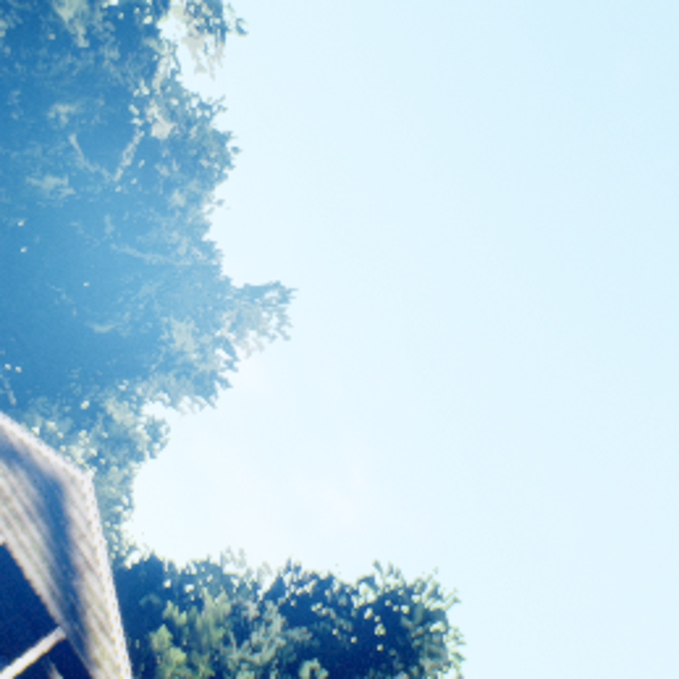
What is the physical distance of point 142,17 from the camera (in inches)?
2037

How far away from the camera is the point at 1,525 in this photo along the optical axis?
18059mm

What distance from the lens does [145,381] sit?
52.4 meters

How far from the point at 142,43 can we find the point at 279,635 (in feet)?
124

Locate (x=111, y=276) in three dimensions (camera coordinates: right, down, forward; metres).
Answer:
(-14.88, -4.14, 51.85)

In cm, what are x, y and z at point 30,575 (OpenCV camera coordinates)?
(-700, 521, 1816)

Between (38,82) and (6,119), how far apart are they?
5044 millimetres

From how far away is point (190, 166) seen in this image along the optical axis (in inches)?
2088

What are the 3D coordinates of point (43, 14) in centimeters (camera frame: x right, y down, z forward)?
(-1858, -2024, 4894)

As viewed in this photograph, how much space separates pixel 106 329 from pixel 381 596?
24.9 metres

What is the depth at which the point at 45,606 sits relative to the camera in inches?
725

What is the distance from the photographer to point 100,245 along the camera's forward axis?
2157 inches

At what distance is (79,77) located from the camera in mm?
48953

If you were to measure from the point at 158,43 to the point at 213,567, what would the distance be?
3330cm

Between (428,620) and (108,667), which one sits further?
(428,620)

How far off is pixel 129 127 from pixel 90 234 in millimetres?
7650

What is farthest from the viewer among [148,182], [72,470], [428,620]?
[428,620]

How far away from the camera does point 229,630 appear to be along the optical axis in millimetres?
45417

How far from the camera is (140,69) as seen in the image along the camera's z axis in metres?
49.9

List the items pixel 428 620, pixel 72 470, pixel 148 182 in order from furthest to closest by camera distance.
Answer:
pixel 428 620, pixel 148 182, pixel 72 470

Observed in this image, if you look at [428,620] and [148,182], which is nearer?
[148,182]

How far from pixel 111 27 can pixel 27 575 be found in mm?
40531

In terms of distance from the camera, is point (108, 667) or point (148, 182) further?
point (148, 182)
